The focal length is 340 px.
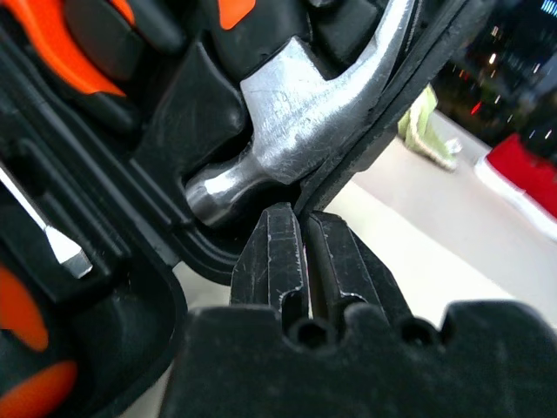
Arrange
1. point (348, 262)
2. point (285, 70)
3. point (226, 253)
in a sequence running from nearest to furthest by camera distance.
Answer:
1. point (348, 262)
2. point (285, 70)
3. point (226, 253)

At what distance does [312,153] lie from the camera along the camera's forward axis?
0.102 metres

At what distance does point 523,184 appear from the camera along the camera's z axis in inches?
15.57

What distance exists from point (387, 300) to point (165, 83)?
0.115 metres

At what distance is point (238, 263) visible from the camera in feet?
0.257

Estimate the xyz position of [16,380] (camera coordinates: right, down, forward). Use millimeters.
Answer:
(-72, 48, 95)

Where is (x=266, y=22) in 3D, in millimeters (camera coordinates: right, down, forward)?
(-2, -54, 100)

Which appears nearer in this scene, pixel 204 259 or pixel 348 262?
pixel 348 262

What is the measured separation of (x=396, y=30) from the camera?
0.084 metres

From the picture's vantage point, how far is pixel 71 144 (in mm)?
135

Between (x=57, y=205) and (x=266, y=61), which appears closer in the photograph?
(x=266, y=61)

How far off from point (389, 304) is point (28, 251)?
122 mm

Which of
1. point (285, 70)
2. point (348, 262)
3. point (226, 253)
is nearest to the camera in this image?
point (348, 262)

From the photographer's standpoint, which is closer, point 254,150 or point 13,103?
point 254,150

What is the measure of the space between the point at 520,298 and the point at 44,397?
0.296 metres

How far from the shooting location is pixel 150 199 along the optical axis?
13.5 cm

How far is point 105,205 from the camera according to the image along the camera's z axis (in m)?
0.136

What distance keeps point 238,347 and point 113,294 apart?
0.313 ft

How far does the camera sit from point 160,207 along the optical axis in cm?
13.4

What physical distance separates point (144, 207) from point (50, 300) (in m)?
0.044

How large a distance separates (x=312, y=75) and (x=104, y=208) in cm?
9.5

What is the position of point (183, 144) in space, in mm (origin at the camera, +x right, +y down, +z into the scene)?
(-34, -23, 127)

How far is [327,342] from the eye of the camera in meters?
0.063
